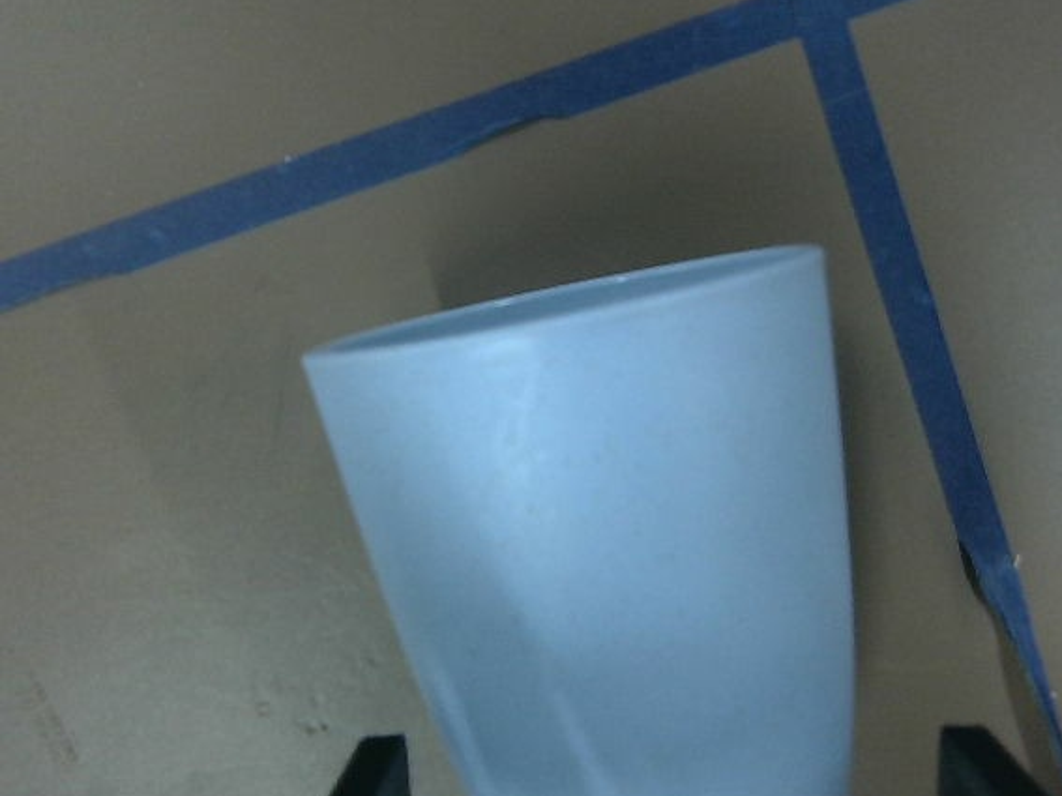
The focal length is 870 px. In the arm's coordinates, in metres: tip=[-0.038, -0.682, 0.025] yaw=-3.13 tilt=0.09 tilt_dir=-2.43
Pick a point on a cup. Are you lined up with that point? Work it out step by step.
Cup: pixel (592, 476)
Spot straight below the gripper: (668, 750)
Error right in the picture ≈ -0.015 m
Error up in the picture ≈ 0.055 m
Picture right, in the arm's axes = (cos(yaw), sin(yaw)) = (cos(-3.13), sin(-3.13)) = (-1.000, -0.012)
Picture up, in the arm's axes = (-sin(yaw), cos(yaw)) = (0.012, -1.000)
Move = error right * picture right + error up * picture up = -0.015 * (-1.000, -0.012) + 0.055 * (0.012, -1.000) = (0.016, -0.055) m
Goal = tip + move = (-0.038, -0.682) + (0.016, -0.055) = (-0.022, -0.737) m
Length of the move = sqrt(0.016^2 + (-0.055)^2) = 0.057 m
Lined up (within 0.02 m)? 0.057 >= 0.02, so no
